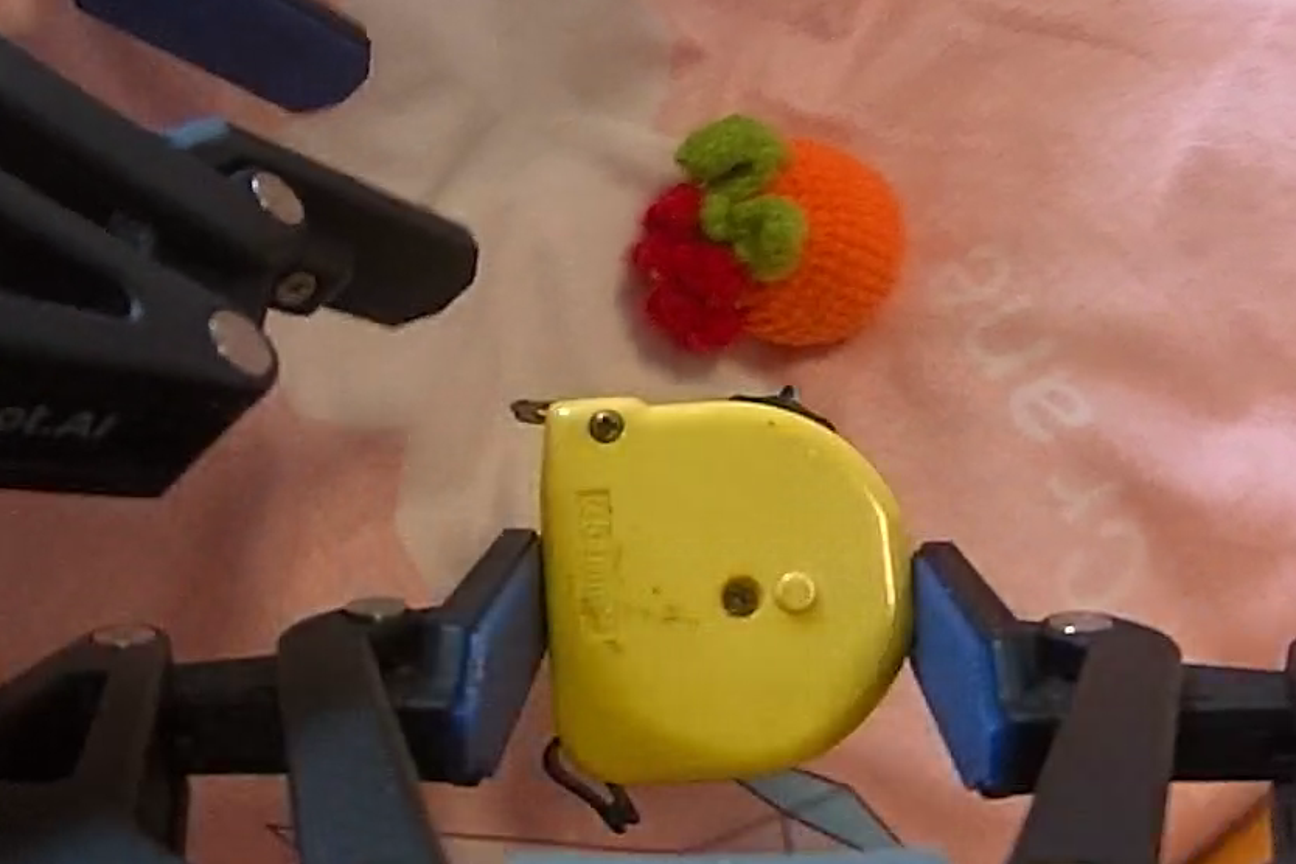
<question>If someone said the yellow tape measure is farther from the camera than the toy, would they be right or wrong?</question>
<answer>wrong</answer>
<question>When handing tools across in bottom-to-top image order, which of the yellow tape measure or the toy passes over first?</question>
<answer>the yellow tape measure</answer>
